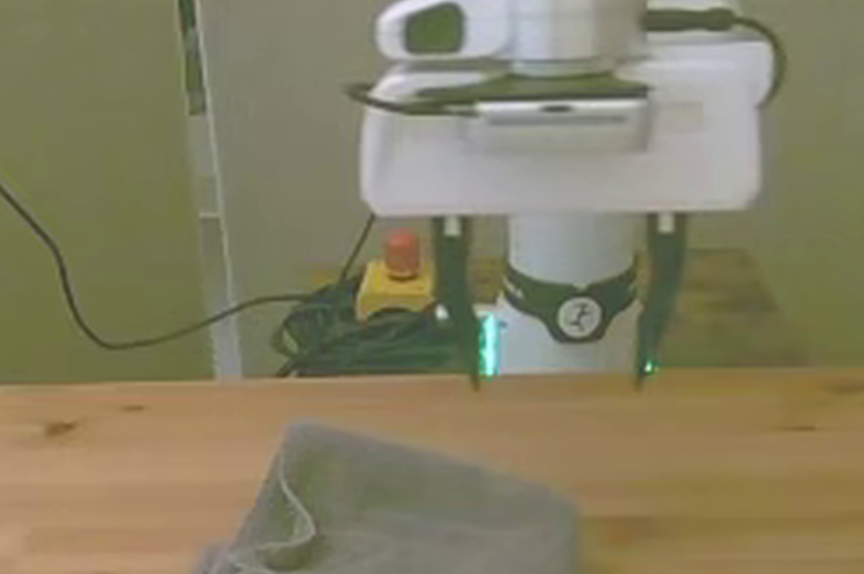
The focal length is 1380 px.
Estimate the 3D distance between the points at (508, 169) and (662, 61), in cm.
9.0
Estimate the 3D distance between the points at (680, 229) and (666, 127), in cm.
5.3
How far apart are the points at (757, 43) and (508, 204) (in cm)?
14.1
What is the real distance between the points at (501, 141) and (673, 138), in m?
0.08
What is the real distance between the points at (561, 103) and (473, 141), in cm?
4.7
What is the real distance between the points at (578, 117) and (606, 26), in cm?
5.4
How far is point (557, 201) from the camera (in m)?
0.70
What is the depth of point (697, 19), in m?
0.67
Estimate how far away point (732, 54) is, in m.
0.67
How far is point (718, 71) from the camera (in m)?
0.67
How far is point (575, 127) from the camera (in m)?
0.69
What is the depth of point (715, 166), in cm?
68.4
